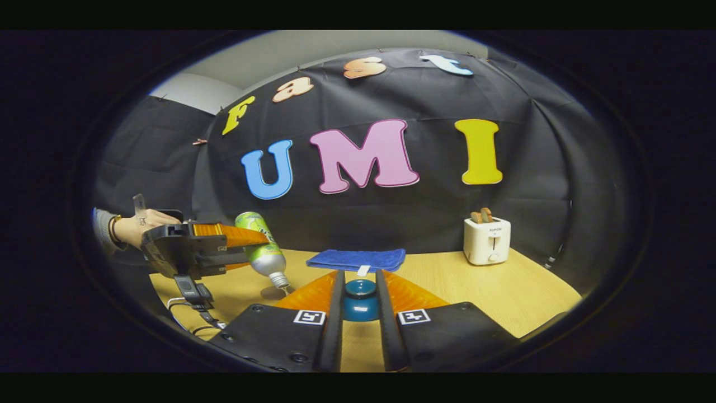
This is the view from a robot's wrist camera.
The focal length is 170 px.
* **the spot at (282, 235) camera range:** 75.3 cm.
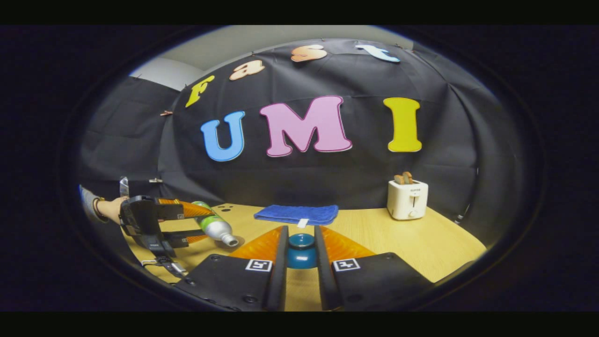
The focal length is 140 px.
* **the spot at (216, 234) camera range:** 23.9 cm.
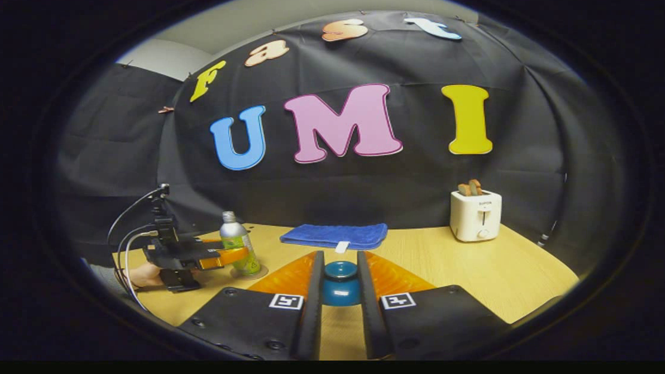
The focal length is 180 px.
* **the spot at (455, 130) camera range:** 38.6 cm.
